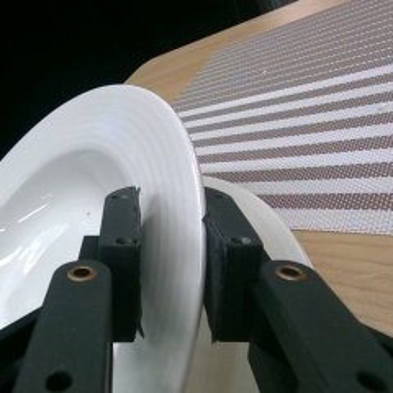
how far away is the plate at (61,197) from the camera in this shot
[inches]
7.6 inches.
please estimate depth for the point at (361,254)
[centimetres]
17.1 centimetres.
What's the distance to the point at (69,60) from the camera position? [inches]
43.6 inches.
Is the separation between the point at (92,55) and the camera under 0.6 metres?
No.
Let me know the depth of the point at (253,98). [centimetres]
32.9 centimetres.
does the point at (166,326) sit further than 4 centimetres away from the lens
Yes.
